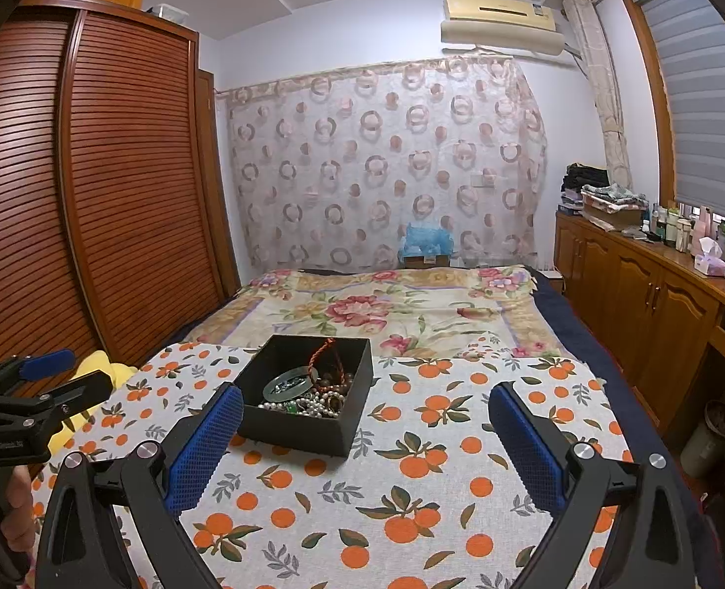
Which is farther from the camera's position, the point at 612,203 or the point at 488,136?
the point at 488,136

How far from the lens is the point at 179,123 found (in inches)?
39.60

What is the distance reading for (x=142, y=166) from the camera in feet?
2.788

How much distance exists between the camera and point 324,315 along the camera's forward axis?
1.179 m

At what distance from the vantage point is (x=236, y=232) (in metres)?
2.281

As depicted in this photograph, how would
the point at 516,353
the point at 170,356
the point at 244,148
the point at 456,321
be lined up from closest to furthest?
the point at 170,356 → the point at 516,353 → the point at 456,321 → the point at 244,148

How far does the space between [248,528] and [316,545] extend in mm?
62

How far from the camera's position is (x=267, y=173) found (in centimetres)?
209.1

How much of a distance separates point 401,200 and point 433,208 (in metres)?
0.228

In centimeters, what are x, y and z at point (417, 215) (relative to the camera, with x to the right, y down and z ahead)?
(38.8, -55.9, 207.4)

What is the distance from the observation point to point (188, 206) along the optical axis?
3.763 ft

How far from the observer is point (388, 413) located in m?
0.308

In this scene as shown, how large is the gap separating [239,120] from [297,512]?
98.06 inches

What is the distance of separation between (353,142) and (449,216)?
0.850 meters

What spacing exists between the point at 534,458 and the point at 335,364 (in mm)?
306

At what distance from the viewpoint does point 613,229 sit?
46.79 inches

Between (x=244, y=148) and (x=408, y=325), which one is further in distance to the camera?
(x=244, y=148)

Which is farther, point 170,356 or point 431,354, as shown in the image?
point 431,354

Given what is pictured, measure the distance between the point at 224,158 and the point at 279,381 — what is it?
2.270 m

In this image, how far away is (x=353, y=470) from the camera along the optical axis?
0.244 m

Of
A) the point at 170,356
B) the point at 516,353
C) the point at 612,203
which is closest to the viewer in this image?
the point at 170,356

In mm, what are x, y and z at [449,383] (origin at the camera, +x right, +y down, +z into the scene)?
(102, 104, 337)

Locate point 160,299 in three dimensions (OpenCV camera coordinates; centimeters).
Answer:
(-78.3, 1.4, 99.7)
